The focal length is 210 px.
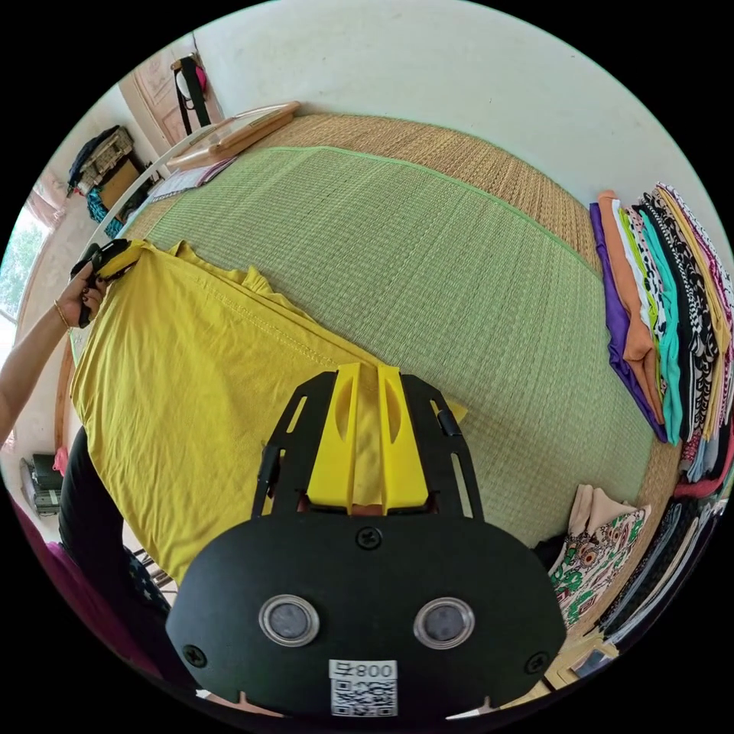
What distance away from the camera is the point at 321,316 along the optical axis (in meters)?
0.251

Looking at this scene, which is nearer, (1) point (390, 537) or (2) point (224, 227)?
(1) point (390, 537)

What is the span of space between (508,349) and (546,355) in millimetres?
65

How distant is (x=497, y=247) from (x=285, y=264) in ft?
1.052

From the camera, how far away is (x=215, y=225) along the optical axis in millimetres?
303

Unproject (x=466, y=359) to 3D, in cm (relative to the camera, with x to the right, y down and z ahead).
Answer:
(11.8, -1.4, 23.4)

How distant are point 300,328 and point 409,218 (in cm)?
23.8

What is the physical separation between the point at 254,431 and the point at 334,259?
240mm

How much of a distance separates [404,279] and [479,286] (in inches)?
4.07

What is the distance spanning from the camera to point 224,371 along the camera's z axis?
9.17 inches

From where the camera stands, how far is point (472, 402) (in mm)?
224

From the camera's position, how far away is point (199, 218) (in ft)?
1.035

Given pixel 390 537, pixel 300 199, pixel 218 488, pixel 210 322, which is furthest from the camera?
pixel 300 199

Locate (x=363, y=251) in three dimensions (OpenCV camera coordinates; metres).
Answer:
(-0.003, -0.164, 0.268)

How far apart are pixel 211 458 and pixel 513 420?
0.373 metres

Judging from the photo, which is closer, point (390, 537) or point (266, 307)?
point (390, 537)

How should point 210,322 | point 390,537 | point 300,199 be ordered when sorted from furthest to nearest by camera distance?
point 300,199, point 210,322, point 390,537

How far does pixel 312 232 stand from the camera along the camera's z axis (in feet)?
0.910

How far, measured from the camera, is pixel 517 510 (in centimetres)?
19.2

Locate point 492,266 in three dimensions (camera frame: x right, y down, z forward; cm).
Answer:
(18.3, -15.2, 25.6)

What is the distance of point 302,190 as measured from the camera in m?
0.300

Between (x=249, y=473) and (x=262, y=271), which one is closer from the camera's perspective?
(x=249, y=473)

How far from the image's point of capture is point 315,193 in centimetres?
29.7
